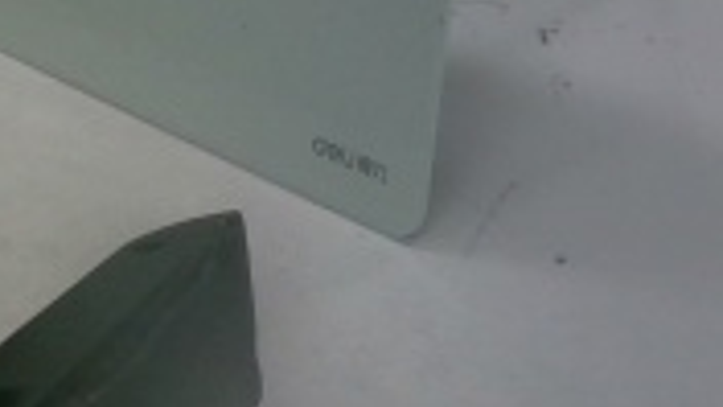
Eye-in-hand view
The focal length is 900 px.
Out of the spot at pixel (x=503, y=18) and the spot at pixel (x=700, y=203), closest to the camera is the spot at pixel (x=700, y=203).
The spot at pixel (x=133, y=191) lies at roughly 9 inches from the camera.
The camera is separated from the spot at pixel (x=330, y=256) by 8 inches.
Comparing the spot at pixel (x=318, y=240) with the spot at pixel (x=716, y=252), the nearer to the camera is the spot at pixel (x=716, y=252).
